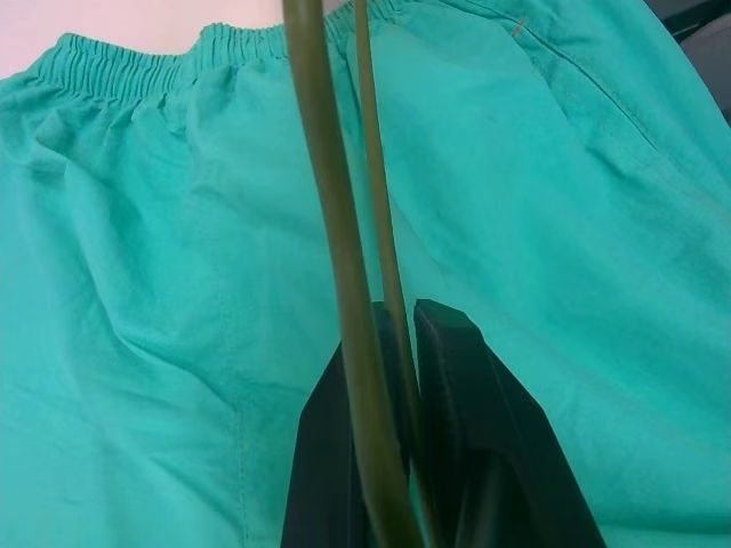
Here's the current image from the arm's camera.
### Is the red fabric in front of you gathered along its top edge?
It is gathered, but it's teal, not red.

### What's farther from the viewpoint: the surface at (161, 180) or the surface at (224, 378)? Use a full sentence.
From the camera's viewpoint, the farther of the surface at (161, 180) and the surface at (224, 378) is the surface at (161, 180).

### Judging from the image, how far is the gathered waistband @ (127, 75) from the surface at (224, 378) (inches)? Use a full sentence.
The vector from the gathered waistband @ (127, 75) to the surface at (224, 378) has a length of 5.9 in.

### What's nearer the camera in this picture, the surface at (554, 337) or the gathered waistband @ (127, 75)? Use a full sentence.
In the comparison between the surface at (554, 337) and the gathered waistband @ (127, 75), the closer to the camera is the surface at (554, 337).

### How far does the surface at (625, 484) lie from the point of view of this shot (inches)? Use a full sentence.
The surface at (625, 484) has a depth from the camera of 4.9 in.

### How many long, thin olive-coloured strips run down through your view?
There are two olive-coloured strips.

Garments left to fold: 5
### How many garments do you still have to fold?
5 garments

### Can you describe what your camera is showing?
A teal garment with a gathered elastic waistband is spread out below dark gripper fingers, with two long olive strips running down in front of it.

